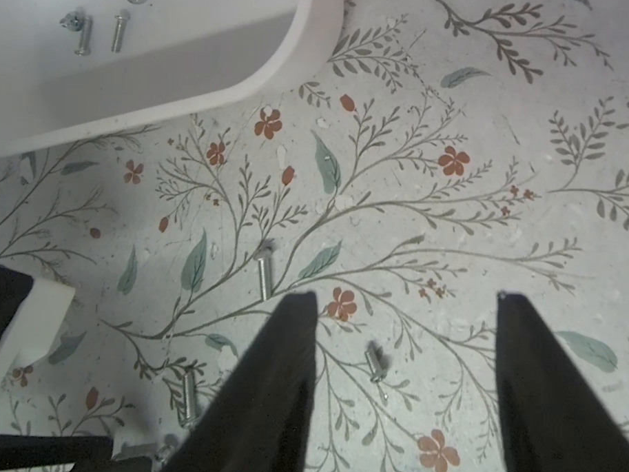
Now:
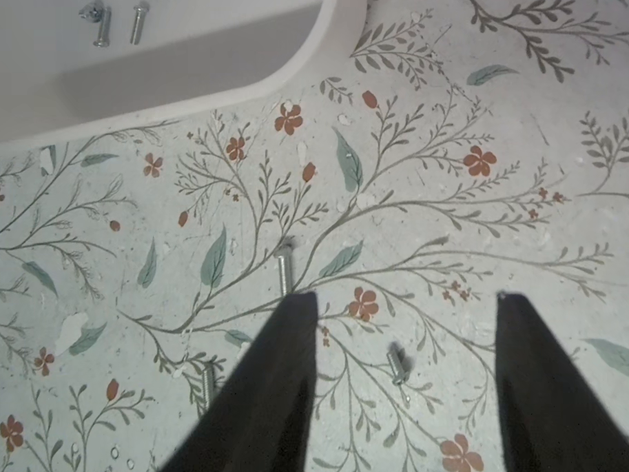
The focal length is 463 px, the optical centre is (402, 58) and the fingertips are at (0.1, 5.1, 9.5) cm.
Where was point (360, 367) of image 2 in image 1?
[339, 366]
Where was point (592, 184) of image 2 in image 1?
[560, 181]
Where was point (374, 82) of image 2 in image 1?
[351, 86]
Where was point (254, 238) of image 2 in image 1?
[234, 242]
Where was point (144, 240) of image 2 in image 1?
[124, 246]
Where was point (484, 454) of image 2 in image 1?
[460, 448]
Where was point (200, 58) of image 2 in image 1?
[180, 65]
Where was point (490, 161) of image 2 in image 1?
[464, 161]
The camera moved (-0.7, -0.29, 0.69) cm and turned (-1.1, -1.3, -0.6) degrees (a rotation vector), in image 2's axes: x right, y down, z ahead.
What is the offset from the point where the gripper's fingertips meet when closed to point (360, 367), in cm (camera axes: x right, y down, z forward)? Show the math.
Match in image 1: (339, 366)
Lens distortion: small
Without the rotation = (339, 366) rotated by (1.1, 1.3, 0.6) degrees = (347, 352)
Shift in y = 352 − 367 = -15 px
Pixels from centre = 352 − 58 = 294 px
Depth = (focal length × move down − pixels from centre × move ahead) / shift = (463 × (-0.29) − 294 × 0.69) / (-15) = (-134.27 − 202.86) / (-15) = -337.13 / (-15) = 22.5 cm
Right of the camera ≈ -2.0 cm
Down from the camera ≈ 14.0 cm
From the fingertips = (right, down, depth) − fingertips = (-2.0, 14.0, 22.5) − (0.1, 5.1, 9.5) = (-2.1, 8.9, 13.0) cm
Between the fingers? no
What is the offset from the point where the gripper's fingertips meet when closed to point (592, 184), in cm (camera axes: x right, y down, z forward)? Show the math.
Match in image 1: (560, 181)
Lens distortion: small
Without the rotation = (560, 181) rotated by (1.1, 1.3, 0.6) degrees = (570, 174)
Shift in x = 570 − 592 = -22 px
Pixels from centre = 570 − 402 = 168 px
Depth = (focal length × move right − pixels from centre × move ahead) / shift = (463 × (-0.7) − 168 × 0.69) / (-22) = (-324.1 − 115.92) / (-22) = -440.02 / (-22) = 20.0 cm
Right of the camera ≈ 8.2 cm
Down from the camera ≈ 5.1 cm
From the fingertips = (right, down, depth) − fingertips = (8.2, 5.1, 20.0) − (0.1, 5.1, 9.5) = (8.1, 0.0, 10.5) cm
Between the fingers? no
